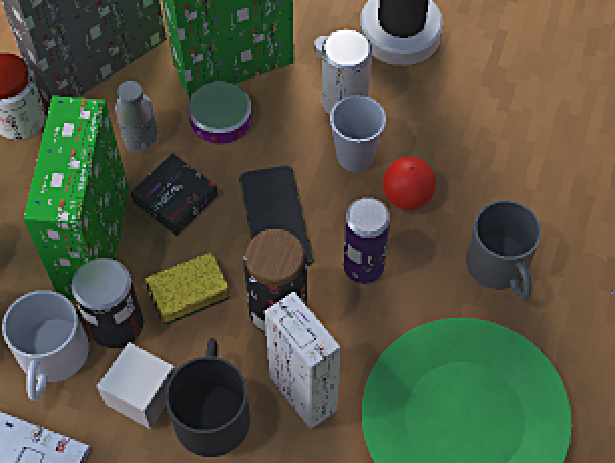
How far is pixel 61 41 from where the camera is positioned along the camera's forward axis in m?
1.494

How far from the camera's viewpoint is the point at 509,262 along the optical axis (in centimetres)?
139.2

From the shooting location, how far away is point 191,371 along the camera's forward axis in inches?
52.73

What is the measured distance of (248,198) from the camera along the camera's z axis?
151.5cm

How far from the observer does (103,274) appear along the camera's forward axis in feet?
4.378

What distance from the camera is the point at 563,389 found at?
137.1 cm

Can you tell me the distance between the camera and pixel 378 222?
135.3 cm
